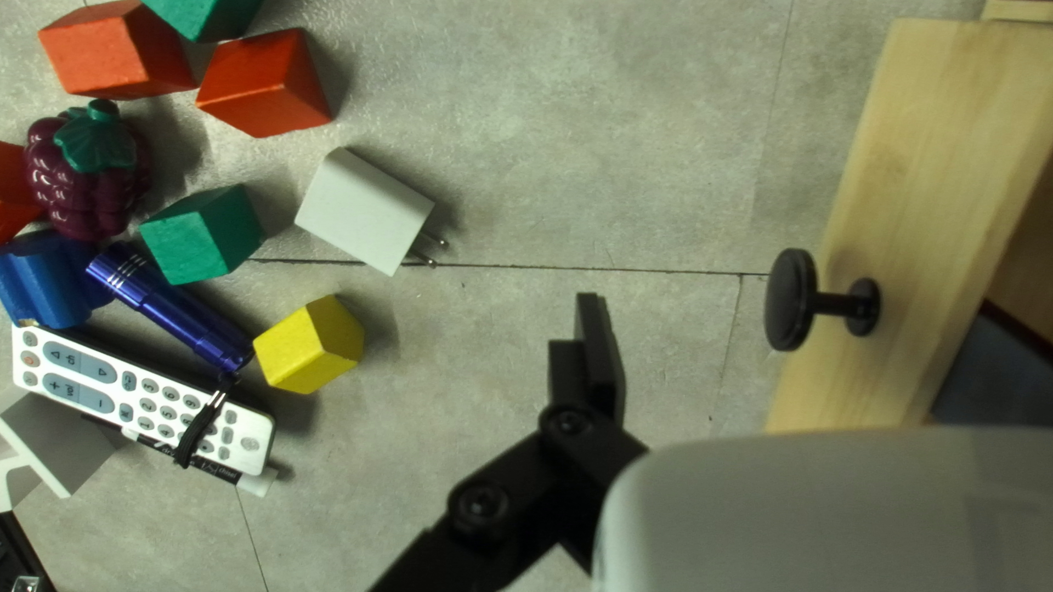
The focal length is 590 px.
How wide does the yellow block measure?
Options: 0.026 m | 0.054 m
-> 0.054 m
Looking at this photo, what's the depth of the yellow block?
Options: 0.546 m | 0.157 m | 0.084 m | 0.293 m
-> 0.293 m
